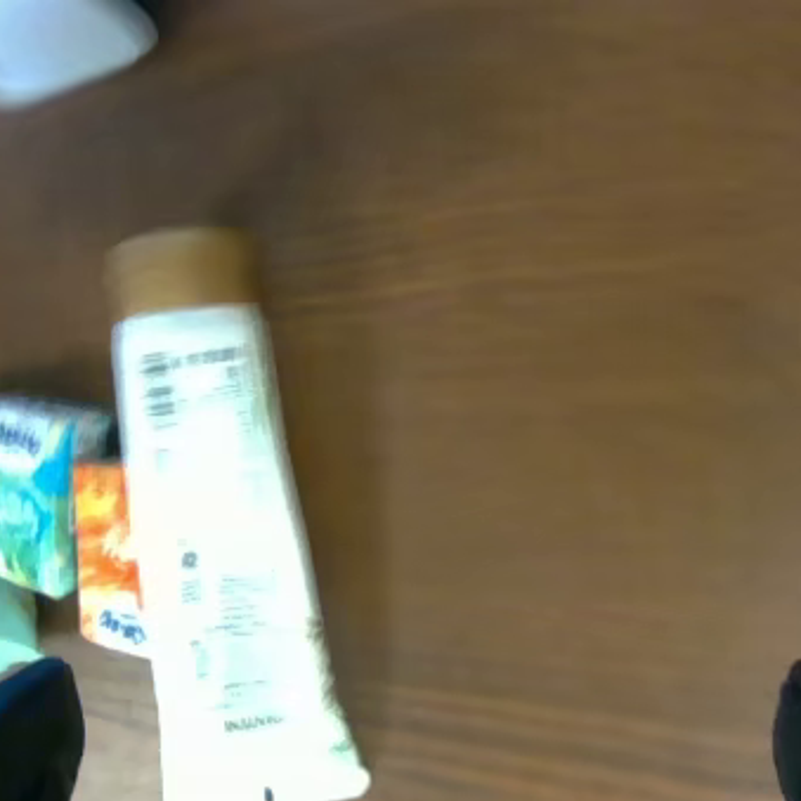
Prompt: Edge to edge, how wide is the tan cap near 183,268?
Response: approx. 0.026 meters

